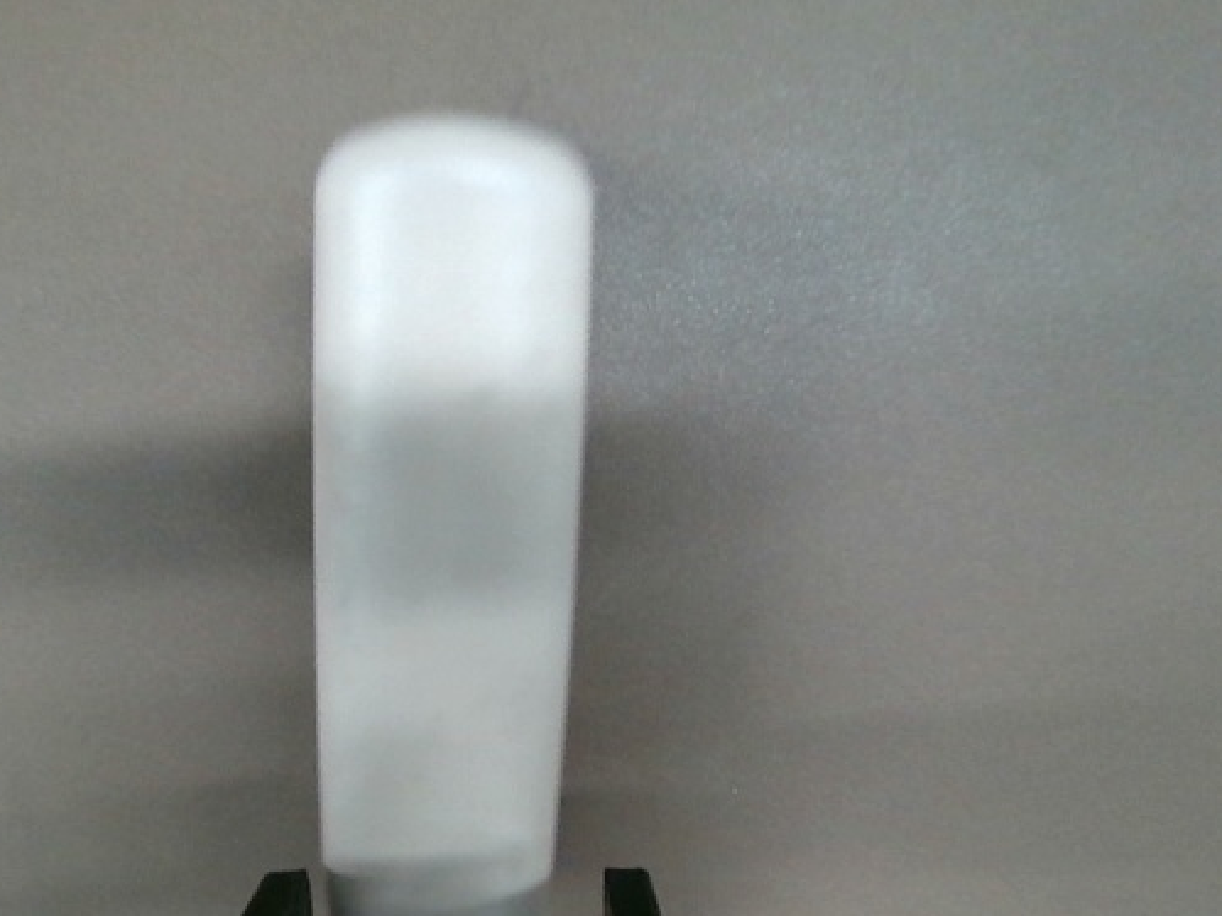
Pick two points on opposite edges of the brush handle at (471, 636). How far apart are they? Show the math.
Real span ~ 3.9 cm
Endpoints: (314, 633), (571, 638)
Span in pixels = sqrt((571 - 314)**2 + (638 - 633)**2) = 257 px
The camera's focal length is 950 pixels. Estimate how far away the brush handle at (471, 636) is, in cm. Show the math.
Depth = focal length * real span / span in pixels = 950 * 3.9 / 257 = 14.4 cm
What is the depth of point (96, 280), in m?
0.18
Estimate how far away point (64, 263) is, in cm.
18.5
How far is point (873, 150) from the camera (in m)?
0.17
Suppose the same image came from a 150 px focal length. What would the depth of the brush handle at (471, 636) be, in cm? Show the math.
Depth = focal length * real span / span in pixels = 150 * 3.9 / 257 = 2.3 cm
